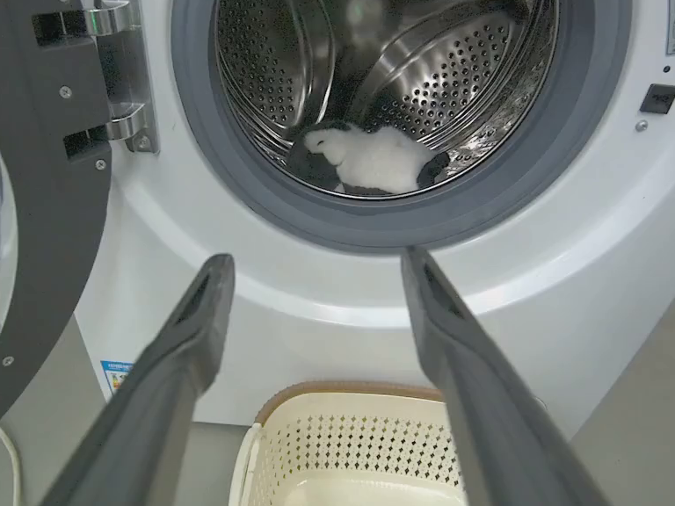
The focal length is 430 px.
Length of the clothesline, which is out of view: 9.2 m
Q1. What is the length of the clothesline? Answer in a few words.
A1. 9.2 m

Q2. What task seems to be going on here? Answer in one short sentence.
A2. The gripper seems to be moving laundry between the washing machine and the basket.

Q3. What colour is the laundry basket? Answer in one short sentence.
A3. The laundry basket is cream.

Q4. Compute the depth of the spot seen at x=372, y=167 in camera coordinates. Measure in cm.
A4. 52.9

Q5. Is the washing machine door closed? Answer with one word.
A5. No

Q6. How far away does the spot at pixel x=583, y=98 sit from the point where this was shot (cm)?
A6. 33.3

